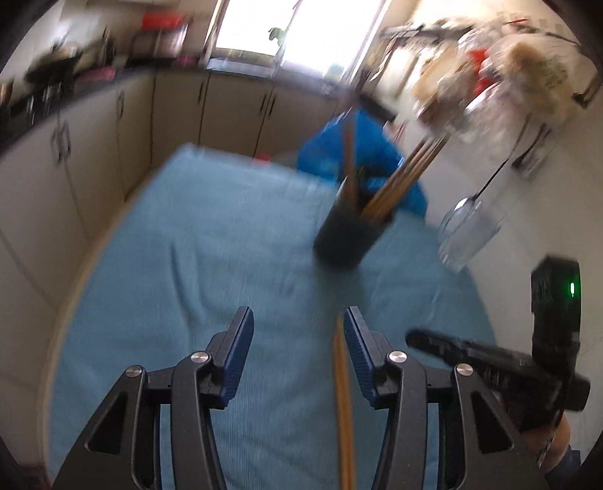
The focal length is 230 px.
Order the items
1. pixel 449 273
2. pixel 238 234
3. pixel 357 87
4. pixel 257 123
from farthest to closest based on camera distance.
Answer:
1. pixel 357 87
2. pixel 257 123
3. pixel 449 273
4. pixel 238 234

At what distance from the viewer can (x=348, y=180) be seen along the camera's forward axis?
0.265 m

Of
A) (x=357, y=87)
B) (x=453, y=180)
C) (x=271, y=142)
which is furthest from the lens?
(x=357, y=87)

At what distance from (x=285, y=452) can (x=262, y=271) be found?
0.205 metres

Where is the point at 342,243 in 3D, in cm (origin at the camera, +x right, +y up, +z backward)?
(5.1, 0.2, -28.7)

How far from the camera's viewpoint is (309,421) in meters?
0.176

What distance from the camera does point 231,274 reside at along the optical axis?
0.259 metres

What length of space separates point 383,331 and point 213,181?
13.52 inches

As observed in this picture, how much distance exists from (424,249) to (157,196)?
508 mm

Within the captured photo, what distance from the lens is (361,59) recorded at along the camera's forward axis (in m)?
1.280

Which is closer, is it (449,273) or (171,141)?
(449,273)

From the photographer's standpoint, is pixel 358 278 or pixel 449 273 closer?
pixel 358 278

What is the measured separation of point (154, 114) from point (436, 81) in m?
1.507

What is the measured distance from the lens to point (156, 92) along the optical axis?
95.0 cm

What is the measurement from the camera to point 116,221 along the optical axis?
101.1cm

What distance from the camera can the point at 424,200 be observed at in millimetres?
689

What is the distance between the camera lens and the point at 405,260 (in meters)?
0.398

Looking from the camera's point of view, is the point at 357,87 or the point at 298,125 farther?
the point at 357,87

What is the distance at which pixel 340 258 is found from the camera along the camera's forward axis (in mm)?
303

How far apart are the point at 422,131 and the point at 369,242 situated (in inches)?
36.90

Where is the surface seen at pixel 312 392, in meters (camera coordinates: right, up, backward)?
(0.012, -0.146, -0.198)

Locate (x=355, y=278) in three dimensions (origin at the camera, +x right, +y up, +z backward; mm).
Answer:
(76, -48, -323)

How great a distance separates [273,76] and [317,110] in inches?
12.35
